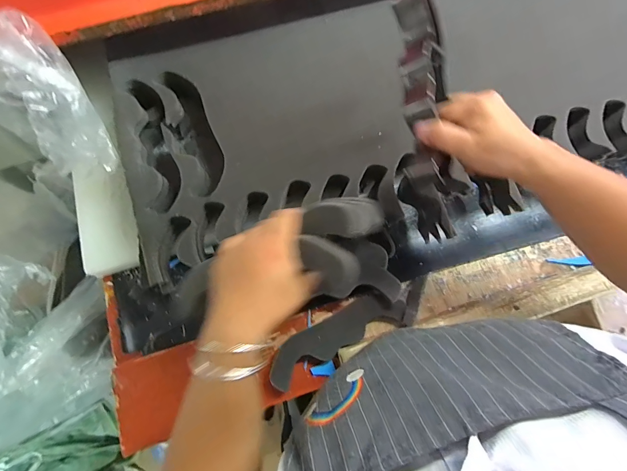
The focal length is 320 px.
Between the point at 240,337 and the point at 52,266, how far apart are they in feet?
2.278

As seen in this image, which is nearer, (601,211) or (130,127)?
(601,211)

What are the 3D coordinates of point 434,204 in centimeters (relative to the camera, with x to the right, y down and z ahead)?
(16.4, -4.2, 44.9)

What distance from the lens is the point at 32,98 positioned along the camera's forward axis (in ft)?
1.079

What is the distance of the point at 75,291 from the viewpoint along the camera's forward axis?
60.3 centimetres

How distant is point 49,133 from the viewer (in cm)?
34.0

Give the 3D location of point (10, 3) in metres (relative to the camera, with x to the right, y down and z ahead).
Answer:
(-0.361, -0.275, 0.361)

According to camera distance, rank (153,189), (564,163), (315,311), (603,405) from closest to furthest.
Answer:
(603,405) → (564,163) → (153,189) → (315,311)

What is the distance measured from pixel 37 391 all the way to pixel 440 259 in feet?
2.193

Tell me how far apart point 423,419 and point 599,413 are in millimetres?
95

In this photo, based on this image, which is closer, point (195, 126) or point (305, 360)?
point (305, 360)

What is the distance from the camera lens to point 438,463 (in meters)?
0.206

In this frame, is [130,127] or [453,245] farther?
[453,245]

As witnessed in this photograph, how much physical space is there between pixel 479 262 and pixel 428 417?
34.9 cm

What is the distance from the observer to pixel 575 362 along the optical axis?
0.224 meters

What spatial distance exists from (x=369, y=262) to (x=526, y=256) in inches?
10.07

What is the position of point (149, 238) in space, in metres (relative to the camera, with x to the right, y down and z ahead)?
(-0.210, 0.003, 0.399)

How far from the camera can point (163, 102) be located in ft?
1.484

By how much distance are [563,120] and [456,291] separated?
0.293 meters

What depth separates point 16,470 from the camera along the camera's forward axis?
777mm

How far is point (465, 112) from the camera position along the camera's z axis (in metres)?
0.327

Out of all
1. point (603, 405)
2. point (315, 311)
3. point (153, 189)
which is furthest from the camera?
point (315, 311)

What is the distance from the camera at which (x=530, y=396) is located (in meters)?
0.205
